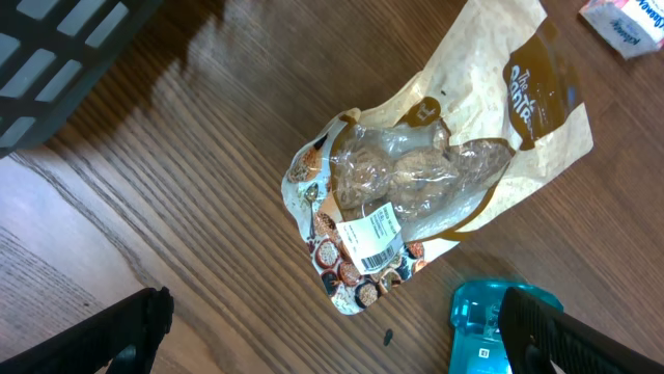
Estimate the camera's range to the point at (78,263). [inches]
8.8 inches
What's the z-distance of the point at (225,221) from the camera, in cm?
23.2 centimeters
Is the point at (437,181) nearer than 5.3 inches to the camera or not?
nope
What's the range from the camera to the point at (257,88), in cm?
22.5 centimeters
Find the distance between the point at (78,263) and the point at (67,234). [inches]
0.8 inches
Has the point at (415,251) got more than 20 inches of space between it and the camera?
nope
